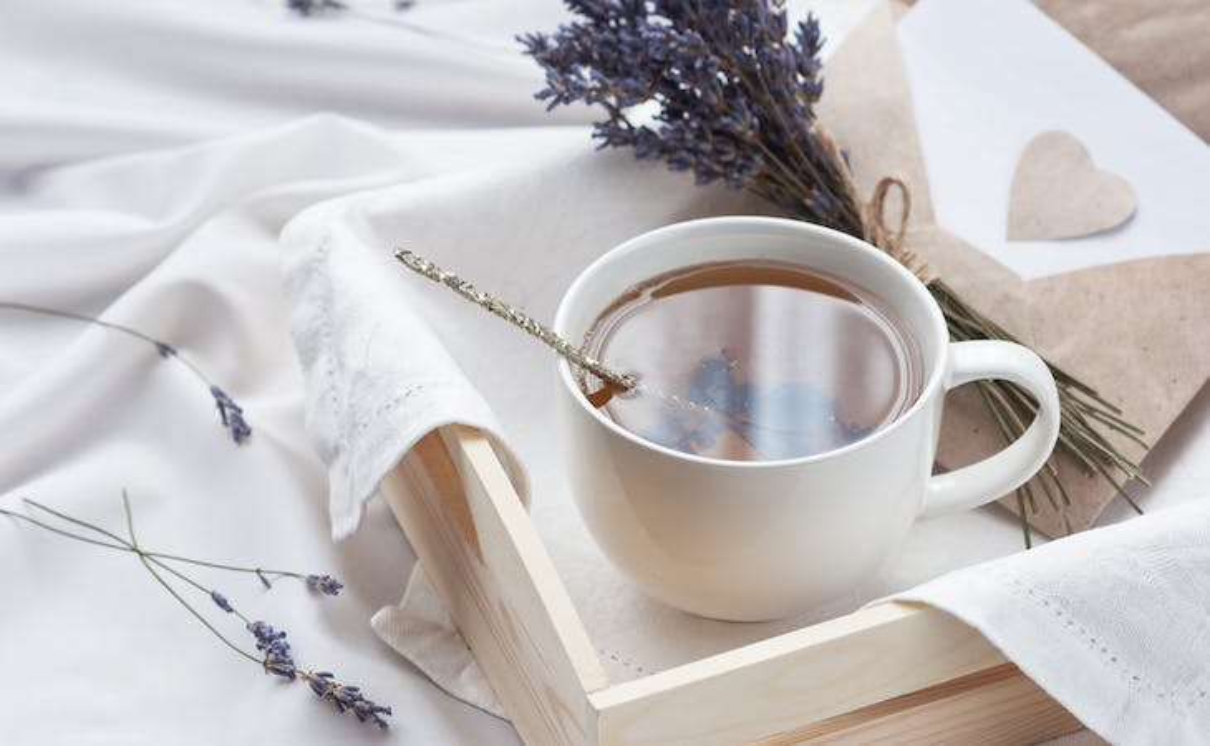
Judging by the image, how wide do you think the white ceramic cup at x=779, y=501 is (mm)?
Just about 115 mm.
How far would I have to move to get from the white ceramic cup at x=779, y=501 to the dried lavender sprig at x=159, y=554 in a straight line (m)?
Roughly 0.215 m in a straight line.
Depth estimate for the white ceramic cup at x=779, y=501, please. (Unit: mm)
It's 533 mm away.
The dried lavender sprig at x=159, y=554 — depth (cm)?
66.9 cm or so.
